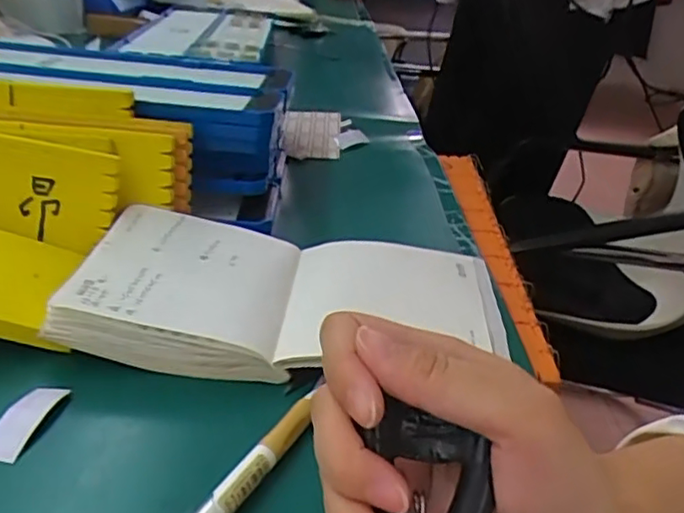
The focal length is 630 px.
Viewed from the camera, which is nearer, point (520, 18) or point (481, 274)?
point (481, 274)

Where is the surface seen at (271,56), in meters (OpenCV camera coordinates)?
(-0.112, -0.321, 1.017)

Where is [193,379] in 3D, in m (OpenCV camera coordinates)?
(-0.079, 0.065, 0.336)

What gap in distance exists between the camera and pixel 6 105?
0.444 meters

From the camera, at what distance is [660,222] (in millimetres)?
806

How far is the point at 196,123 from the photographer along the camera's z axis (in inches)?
18.74

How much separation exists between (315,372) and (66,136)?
233 millimetres

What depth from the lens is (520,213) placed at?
1361 mm

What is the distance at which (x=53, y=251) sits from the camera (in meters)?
0.401

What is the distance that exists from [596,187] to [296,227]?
1.016 metres

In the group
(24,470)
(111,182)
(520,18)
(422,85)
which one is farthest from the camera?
(422,85)

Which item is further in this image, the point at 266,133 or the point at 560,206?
the point at 560,206

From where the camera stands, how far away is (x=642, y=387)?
996 millimetres

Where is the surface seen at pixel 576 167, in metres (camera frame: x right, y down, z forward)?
(0.508, -0.193, 1.362)

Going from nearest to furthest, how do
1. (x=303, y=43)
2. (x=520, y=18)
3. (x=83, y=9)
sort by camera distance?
(x=83, y=9) < (x=303, y=43) < (x=520, y=18)

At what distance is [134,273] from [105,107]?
15.9cm

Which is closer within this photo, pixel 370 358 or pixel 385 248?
pixel 370 358

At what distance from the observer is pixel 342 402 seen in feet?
0.660

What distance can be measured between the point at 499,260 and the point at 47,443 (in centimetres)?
30.9

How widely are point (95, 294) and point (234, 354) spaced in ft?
0.264

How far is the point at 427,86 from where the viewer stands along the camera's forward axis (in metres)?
1.731

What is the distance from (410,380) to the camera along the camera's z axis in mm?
198

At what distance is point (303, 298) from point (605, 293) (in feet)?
2.888
